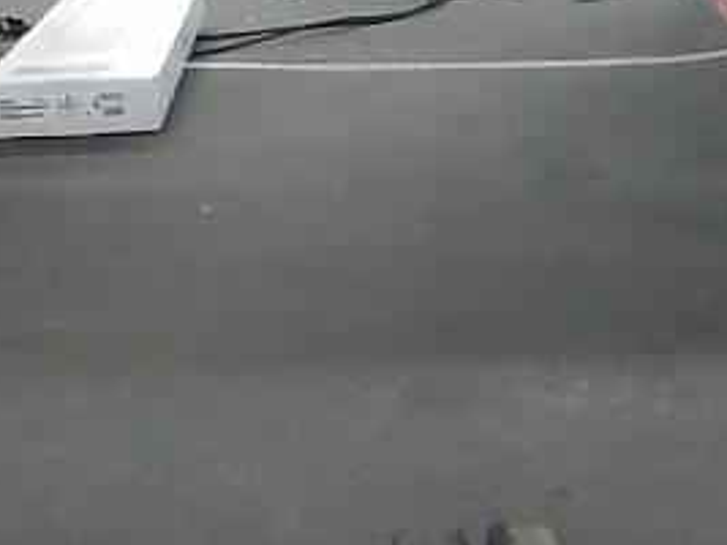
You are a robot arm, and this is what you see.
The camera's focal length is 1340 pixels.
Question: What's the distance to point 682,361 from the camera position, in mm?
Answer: 622 millimeters.

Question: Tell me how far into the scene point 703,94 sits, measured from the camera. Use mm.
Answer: 1149 millimeters.

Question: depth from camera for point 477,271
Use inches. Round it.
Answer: 30 inches.

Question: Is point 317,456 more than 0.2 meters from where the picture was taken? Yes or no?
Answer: Yes.

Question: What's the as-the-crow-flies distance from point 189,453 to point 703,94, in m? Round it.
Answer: 0.73 meters.

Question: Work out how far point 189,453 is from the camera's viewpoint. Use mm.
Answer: 562 millimeters.

